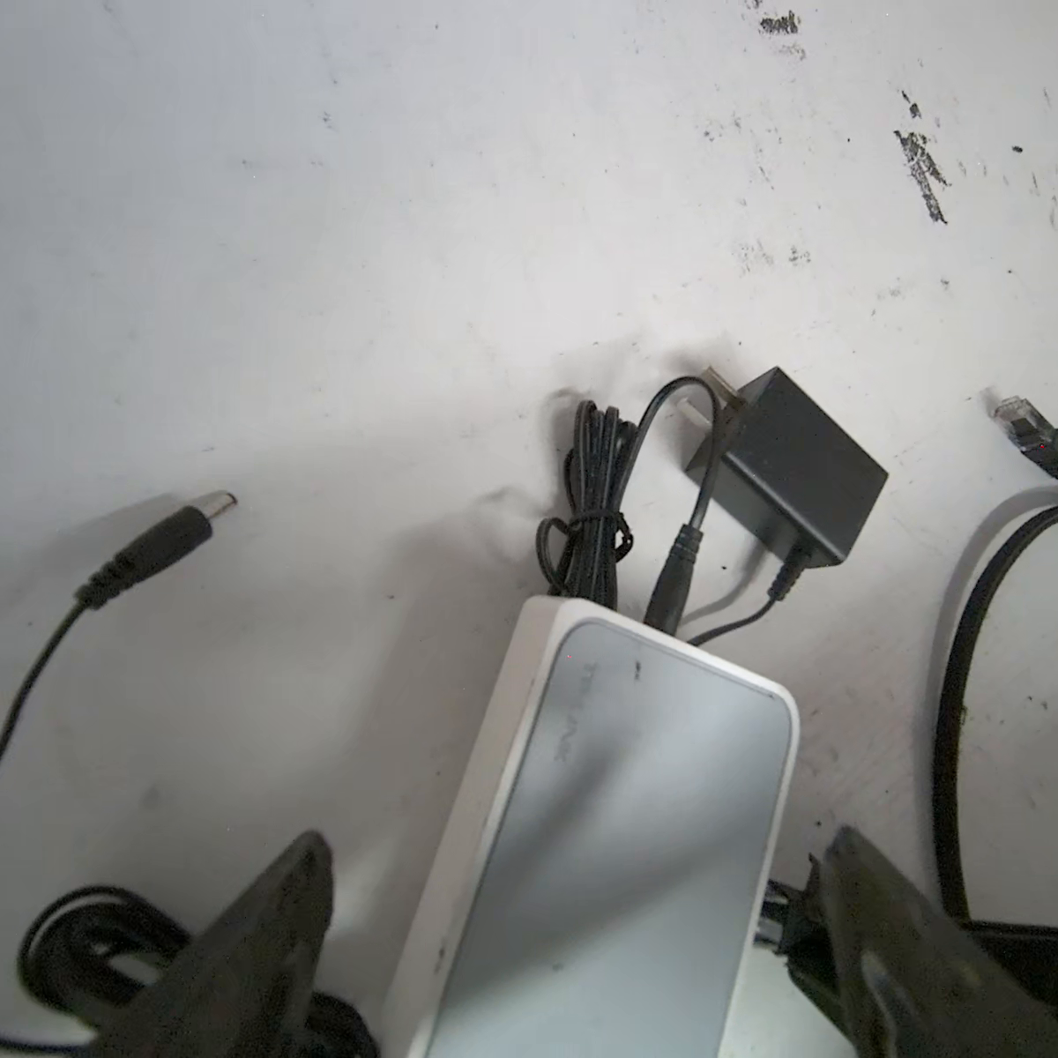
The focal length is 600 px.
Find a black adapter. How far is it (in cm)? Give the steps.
Position in the image: (799, 482)
Edges: (740, 522), (837, 424)
Span in the image = sqrt((837 - 740)^2 + (522 - 424)^2) = 138 px
True span ≈ 4.0 cm
Distance = focal length * true span / span in the image = 600 * 4.0 / 138 = 17.4 cm
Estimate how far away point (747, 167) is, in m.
0.24
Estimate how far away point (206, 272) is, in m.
0.15
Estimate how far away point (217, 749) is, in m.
0.13
